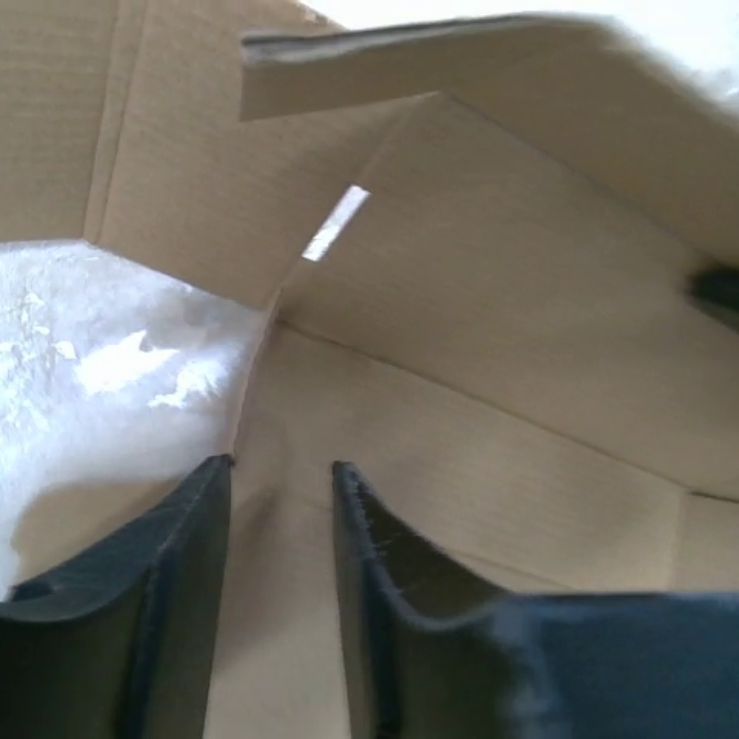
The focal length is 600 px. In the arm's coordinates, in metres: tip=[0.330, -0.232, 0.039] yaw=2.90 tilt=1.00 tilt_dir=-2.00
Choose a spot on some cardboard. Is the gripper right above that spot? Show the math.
Cardboard: pixel (496, 345)
Where the gripper would land: (255, 470)
Gap right in the picture ≈ 0.064 m
Gap up in the picture ≈ 0.035 m
Picture right, in the arm's axes = (cos(yaw), sin(yaw)) = (cos(2.90), sin(2.90)) = (-0.971, 0.239)
Picture up, in the arm's axes = (-sin(yaw), cos(yaw)) = (-0.239, -0.971)
Move = gap right * picture right + gap up * picture up = 0.064 * (-0.971, 0.239) + 0.035 * (-0.239, -0.971) = (-0.071, -0.019) m
New position = tip + move = (0.330, -0.232) + (-0.071, -0.019) = (0.259, -0.251) m
Length of the move = sqrt((-0.071)^2 + (-0.019)^2) = 0.073 m
Lined up (within 0.02 m)? 0.073 >= 0.02, so no
